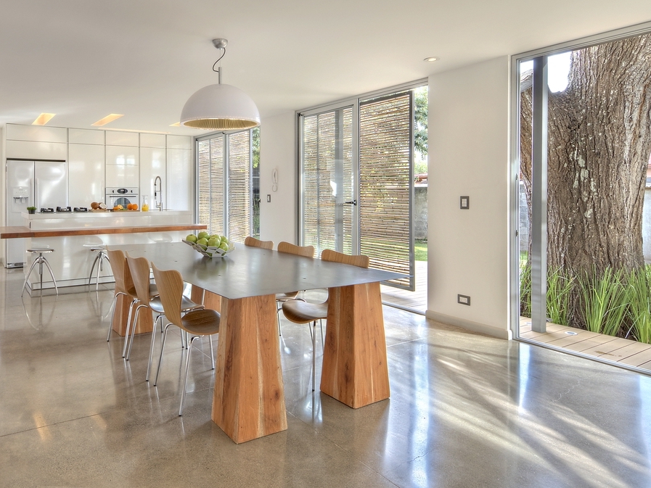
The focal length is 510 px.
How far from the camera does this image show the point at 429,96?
197 inches

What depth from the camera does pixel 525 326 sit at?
15.4 feet

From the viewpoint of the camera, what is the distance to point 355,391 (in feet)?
9.70

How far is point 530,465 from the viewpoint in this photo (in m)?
2.31

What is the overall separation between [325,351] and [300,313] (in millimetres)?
292

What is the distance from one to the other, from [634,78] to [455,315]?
253cm

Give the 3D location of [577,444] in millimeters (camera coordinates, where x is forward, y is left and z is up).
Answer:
(2527, -1263, -1004)

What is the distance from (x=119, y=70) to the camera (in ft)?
16.0

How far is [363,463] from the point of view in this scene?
234cm

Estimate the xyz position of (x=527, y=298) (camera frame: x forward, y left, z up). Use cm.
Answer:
(501, -201, -54)

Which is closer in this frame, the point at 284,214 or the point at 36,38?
the point at 36,38

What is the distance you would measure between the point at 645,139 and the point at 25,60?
5260 mm

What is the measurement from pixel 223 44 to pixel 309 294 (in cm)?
339

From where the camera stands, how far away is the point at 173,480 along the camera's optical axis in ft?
7.22

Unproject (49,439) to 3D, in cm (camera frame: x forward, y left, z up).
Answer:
(257, 139, -99)

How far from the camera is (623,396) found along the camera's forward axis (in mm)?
3150

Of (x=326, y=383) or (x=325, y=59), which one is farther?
(x=325, y=59)

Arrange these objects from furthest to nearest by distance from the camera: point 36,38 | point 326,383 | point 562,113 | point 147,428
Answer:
1. point 562,113
2. point 36,38
3. point 326,383
4. point 147,428

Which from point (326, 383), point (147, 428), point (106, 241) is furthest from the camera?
point (106, 241)

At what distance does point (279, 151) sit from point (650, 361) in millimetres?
5287

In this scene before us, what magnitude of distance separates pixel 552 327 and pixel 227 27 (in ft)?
12.4

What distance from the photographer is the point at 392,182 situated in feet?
18.6

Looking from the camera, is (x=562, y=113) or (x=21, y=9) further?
(x=562, y=113)
